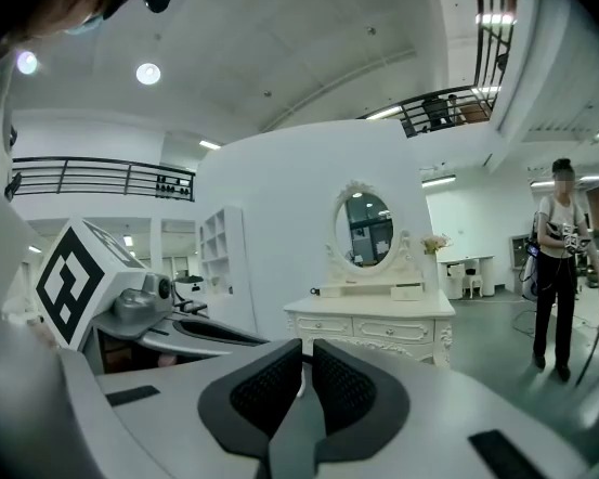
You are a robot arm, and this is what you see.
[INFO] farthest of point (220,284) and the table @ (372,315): Point (220,284)
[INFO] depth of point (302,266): 4.9 ft
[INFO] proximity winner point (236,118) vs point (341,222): Point (341,222)
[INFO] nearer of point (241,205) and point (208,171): Point (241,205)
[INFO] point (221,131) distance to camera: 9.5 ft
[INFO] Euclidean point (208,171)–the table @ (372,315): 11.5 ft
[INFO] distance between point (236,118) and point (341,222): 10.1 ft
